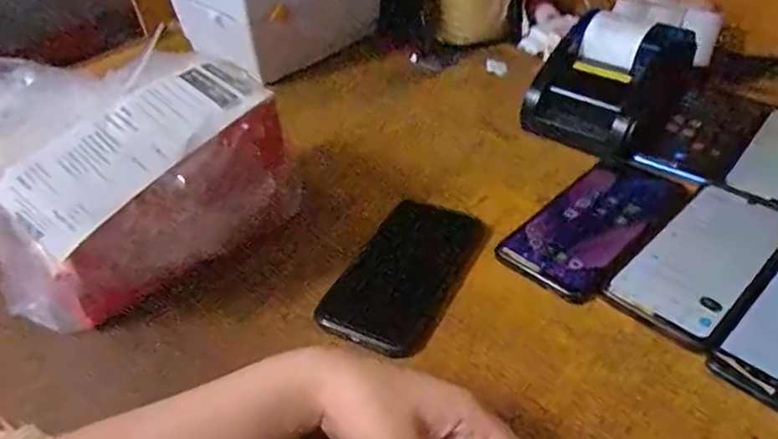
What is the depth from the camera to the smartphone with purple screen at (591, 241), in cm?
46.2
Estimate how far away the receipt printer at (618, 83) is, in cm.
56.0
